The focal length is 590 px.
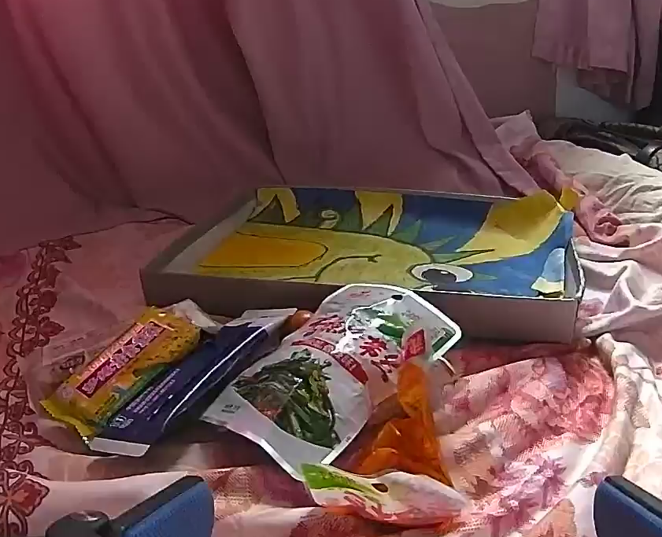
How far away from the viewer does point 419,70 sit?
767 millimetres

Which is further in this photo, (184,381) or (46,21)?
(46,21)

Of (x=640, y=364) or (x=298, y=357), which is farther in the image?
(x=640, y=364)

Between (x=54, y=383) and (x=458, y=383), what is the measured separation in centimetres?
26.4

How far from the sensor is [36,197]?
70.3 centimetres

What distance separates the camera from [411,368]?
0.30m

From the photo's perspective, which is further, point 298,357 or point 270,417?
point 298,357

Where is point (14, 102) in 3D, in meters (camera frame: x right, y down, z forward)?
(-0.424, -0.229, 0.683)

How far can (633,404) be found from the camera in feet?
1.07

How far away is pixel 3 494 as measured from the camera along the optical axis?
0.779ft

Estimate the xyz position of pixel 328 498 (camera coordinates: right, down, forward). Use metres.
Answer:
(-0.003, 0.110, 0.269)

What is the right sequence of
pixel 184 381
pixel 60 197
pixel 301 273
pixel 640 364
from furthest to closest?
pixel 60 197, pixel 301 273, pixel 640 364, pixel 184 381

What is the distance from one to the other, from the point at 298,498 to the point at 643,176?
0.56 m

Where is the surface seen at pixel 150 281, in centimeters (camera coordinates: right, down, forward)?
(-15.1, 0.8, 47.8)

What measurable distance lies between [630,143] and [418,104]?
0.32 metres

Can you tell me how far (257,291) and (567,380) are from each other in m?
0.23

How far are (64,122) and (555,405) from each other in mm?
665

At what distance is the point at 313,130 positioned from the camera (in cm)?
82.4

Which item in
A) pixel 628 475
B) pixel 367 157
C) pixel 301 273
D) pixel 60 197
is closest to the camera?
pixel 628 475

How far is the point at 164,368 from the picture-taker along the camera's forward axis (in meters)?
0.35

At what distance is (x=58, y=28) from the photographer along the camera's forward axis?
0.62m

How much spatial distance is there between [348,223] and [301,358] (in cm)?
32.8

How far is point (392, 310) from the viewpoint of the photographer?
1.216 ft
